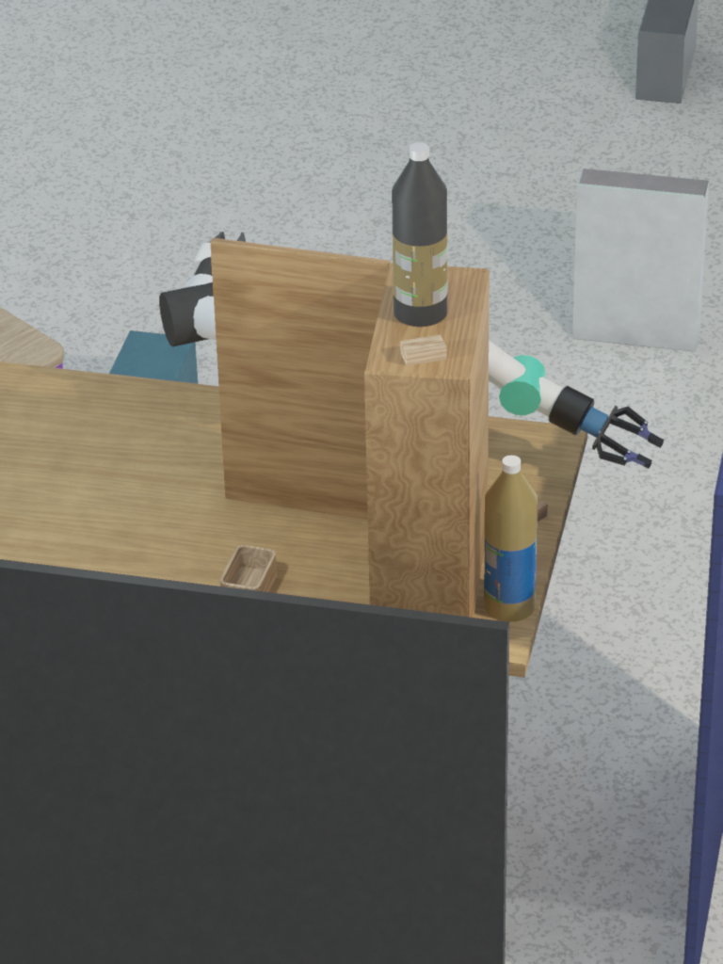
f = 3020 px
For the log: distance between the bottle at pixel [419, 242] and pixel [345, 501]?
Answer: Roughly 0.72 meters in a straight line.
depth from camera for the tray at pixel [250, 569]
Answer: Roughly 5.27 meters from the viewpoint.
From where this photo was taken, how far away is pixel [544, 891]?
Answer: 5.72 meters, roughly.
For this image, is the block at pixel [423, 350] less than 6 meters away from the camera? Return a boolean.
Answer: True
